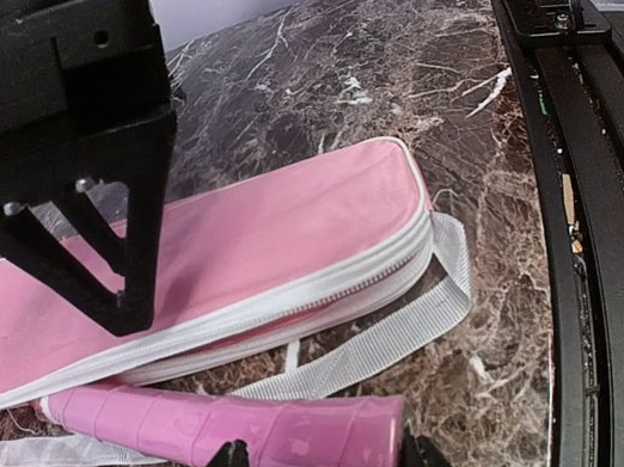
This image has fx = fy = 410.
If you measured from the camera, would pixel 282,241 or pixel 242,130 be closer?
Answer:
Pixel 282,241
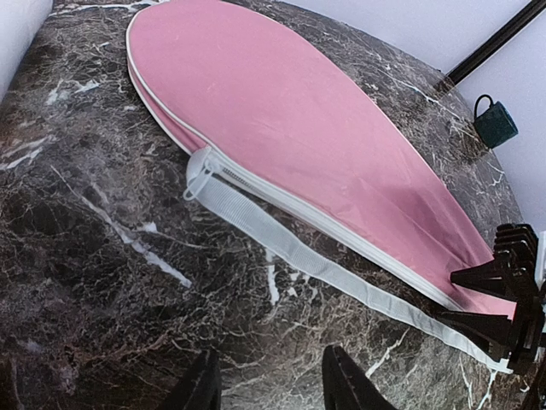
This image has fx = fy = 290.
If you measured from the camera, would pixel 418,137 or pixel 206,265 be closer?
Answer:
Pixel 206,265
